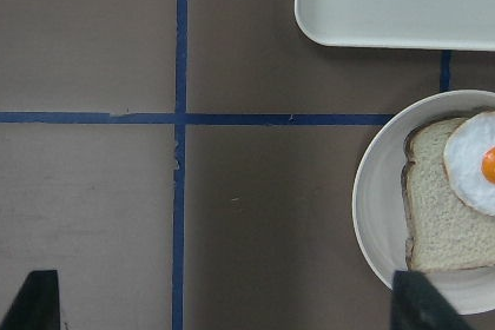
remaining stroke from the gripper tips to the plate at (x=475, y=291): 12.4 inches.
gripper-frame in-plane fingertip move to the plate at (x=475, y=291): Right 9.9 inches / down 6.4 inches.
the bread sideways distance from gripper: Right 8.9 inches.
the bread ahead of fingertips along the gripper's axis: 12.3 inches.
